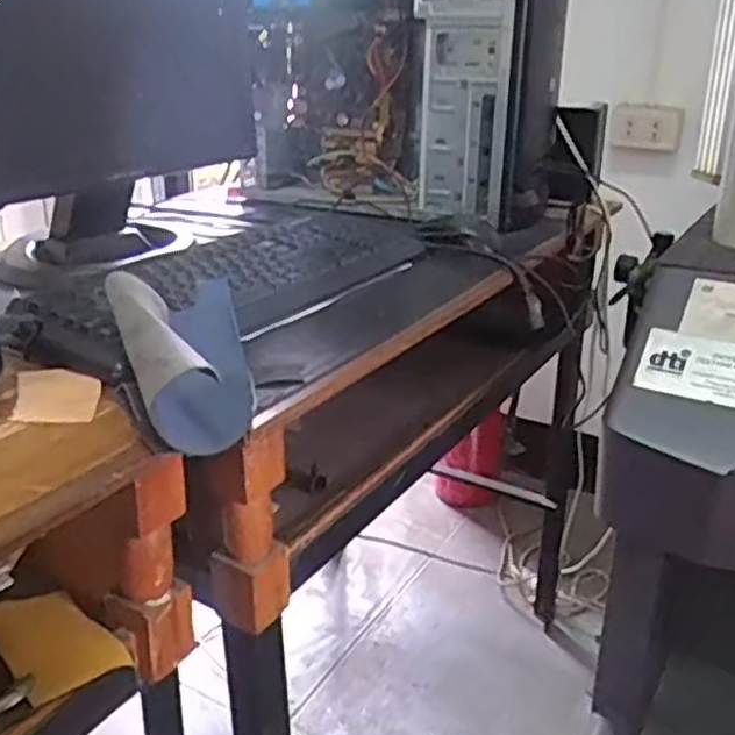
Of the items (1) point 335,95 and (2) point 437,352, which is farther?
(1) point 335,95

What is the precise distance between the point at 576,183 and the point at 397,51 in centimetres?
30.6

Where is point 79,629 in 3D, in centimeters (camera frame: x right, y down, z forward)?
(-21.0, 19.1, 59.3)

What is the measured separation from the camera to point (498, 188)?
104.1 cm

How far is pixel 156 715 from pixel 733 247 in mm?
800

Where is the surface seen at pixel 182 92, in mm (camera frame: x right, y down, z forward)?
(-249, -369, 1076)

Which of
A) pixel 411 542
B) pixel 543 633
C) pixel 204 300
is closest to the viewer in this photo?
pixel 204 300

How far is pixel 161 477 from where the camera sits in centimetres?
55.0

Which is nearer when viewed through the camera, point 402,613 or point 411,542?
point 402,613

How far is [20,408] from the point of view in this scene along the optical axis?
56.9cm

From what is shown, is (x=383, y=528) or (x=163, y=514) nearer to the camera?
(x=163, y=514)

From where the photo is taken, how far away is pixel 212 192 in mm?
1236

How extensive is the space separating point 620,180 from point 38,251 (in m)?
1.170

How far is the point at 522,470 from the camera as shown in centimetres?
195.4

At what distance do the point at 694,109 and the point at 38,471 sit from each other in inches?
47.75

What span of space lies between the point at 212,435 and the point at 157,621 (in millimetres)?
158

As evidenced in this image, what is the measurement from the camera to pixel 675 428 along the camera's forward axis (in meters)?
0.805

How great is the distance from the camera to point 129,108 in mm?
1130

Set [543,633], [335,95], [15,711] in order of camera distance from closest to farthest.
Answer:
1. [15,711]
2. [335,95]
3. [543,633]

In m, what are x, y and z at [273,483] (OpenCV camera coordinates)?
(-0.072, 0.088, 0.624)

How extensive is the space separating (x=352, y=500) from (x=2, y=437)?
33.3cm

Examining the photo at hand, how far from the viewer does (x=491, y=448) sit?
6.506 feet

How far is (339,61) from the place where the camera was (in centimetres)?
115.9
